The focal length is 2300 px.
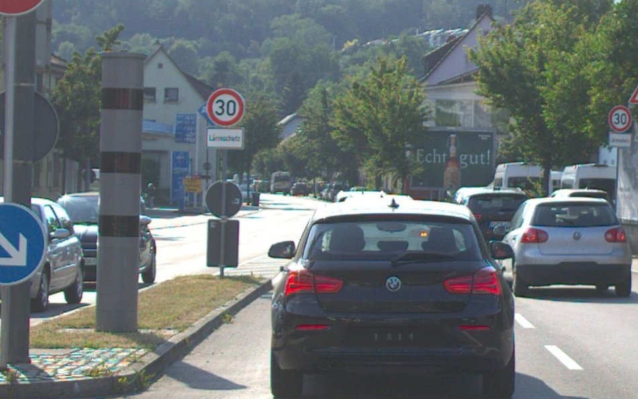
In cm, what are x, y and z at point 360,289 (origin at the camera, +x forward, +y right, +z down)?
(1565, 28, 61)

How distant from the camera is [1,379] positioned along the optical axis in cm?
1652

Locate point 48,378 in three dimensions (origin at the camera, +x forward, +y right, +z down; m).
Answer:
(16.58, -1.93, 1.27)

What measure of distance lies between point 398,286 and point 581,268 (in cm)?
1763

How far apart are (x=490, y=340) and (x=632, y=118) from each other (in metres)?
37.1

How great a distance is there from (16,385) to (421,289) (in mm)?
3085

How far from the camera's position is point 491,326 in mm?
15633

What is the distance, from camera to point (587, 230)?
33.0 meters

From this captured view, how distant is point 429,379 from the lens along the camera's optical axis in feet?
52.1

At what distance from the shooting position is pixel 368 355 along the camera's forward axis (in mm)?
15665

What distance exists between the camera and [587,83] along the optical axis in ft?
186

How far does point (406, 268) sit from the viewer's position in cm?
1571

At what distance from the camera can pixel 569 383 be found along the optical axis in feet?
58.9

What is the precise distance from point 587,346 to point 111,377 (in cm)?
721

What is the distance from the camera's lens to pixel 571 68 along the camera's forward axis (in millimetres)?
58212

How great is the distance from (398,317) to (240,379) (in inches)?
112

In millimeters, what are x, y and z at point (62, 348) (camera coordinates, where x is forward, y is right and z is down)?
(19472, -2155, 1247)
